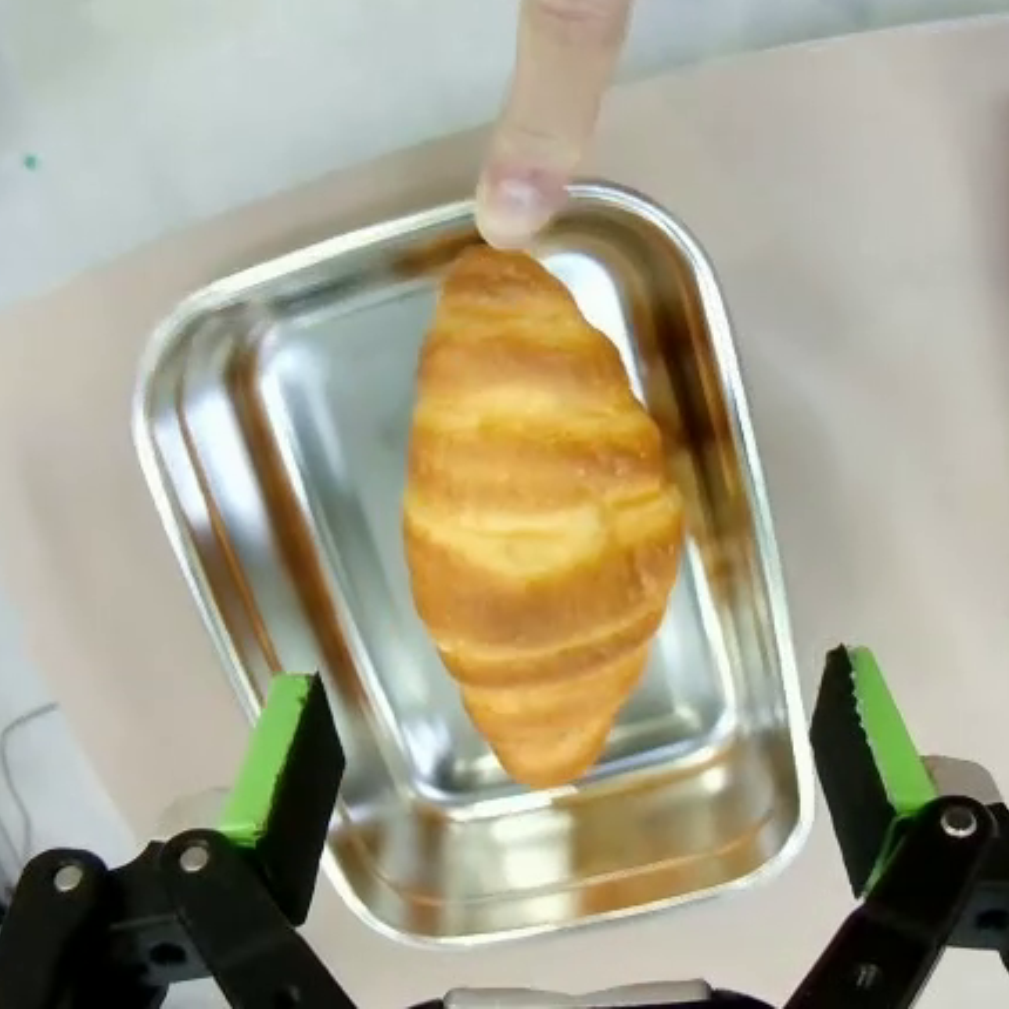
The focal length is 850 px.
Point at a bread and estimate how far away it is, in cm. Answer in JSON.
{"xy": [540, 512], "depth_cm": 18.5}
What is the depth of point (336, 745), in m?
0.133
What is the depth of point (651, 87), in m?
0.201
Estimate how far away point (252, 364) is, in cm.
21.2
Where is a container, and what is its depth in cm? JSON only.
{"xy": [233, 472], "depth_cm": 20.2}
